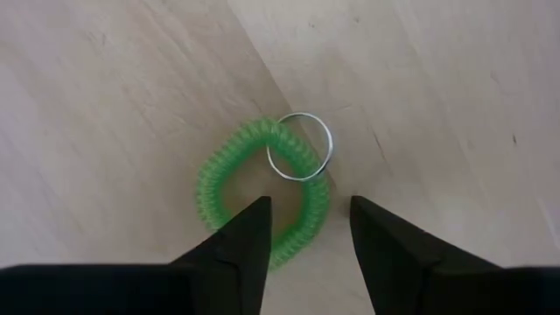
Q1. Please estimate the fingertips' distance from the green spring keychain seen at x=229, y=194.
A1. 0.030 meters

